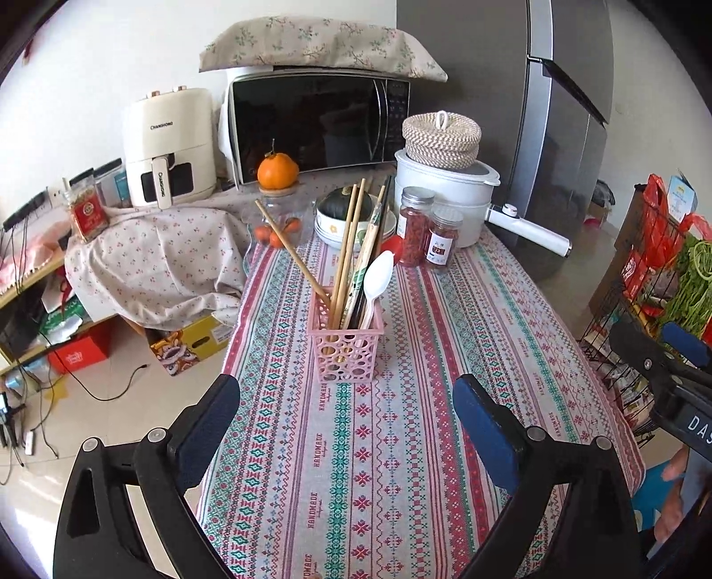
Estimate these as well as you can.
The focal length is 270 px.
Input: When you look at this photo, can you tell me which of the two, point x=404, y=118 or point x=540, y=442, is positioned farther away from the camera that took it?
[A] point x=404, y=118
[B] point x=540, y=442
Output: A
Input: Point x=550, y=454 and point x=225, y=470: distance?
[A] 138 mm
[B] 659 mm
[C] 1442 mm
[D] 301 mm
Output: D
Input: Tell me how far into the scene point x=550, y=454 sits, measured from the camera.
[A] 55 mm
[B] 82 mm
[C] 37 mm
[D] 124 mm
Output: A
